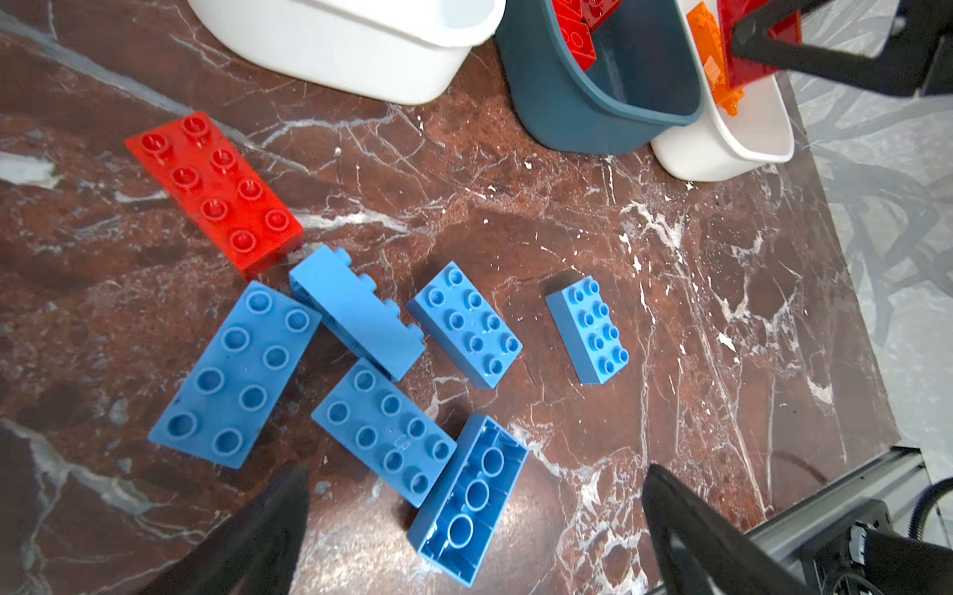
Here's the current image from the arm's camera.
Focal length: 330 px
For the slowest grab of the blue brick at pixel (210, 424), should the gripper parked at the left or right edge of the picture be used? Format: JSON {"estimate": "right"}
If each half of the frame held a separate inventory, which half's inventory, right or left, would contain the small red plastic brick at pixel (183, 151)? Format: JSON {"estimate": "left"}
